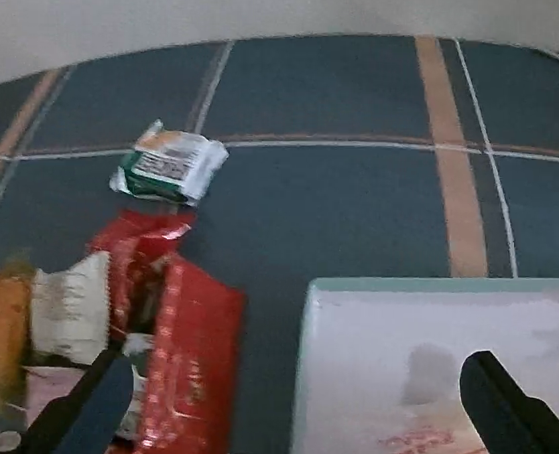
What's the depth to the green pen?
I can't see the green pen here.
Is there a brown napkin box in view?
No
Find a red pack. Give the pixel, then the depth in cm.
(188,368), 19.0 cm
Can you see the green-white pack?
Yes
